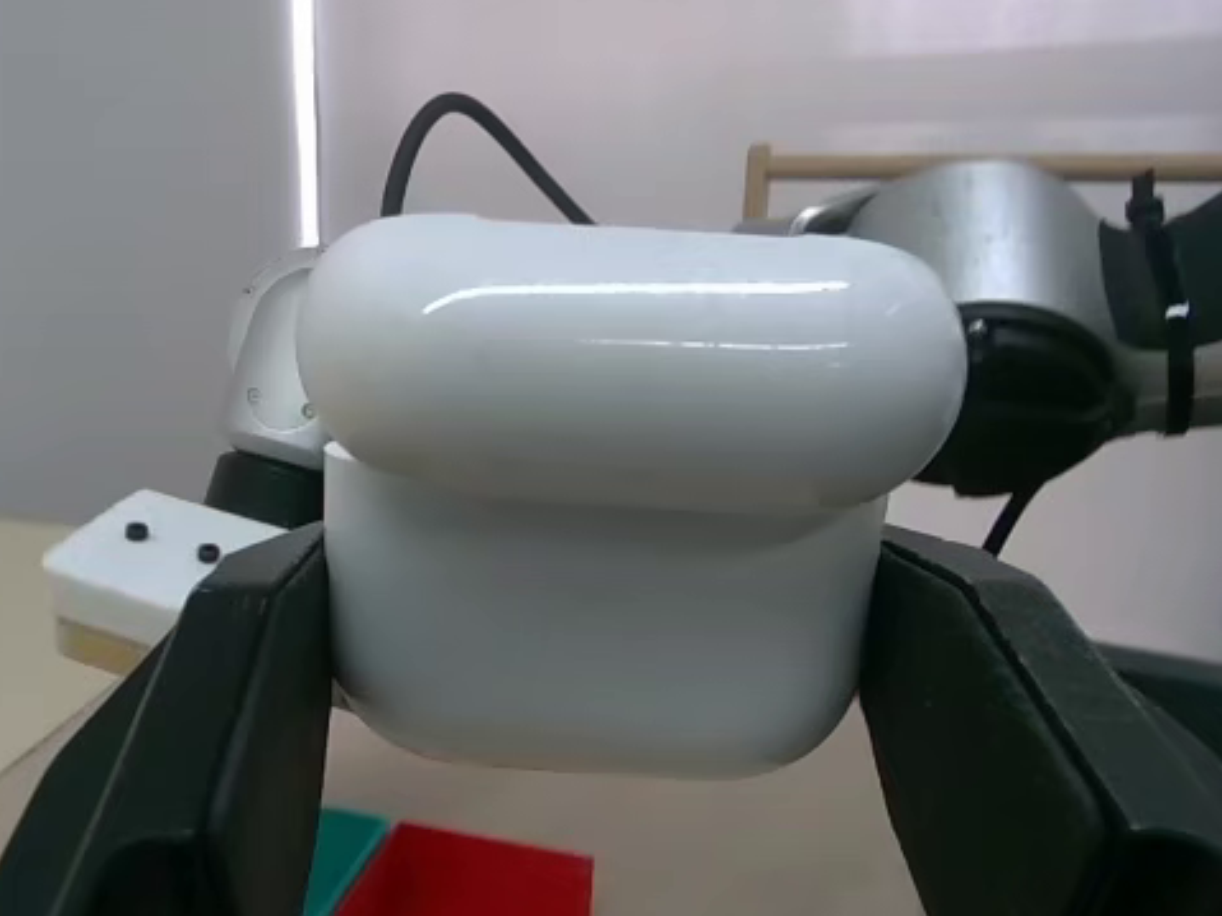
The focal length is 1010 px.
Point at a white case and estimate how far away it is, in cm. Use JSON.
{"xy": [623, 488], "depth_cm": 7.9}
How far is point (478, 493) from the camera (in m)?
0.083
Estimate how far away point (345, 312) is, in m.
0.076
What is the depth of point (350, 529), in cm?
8.9
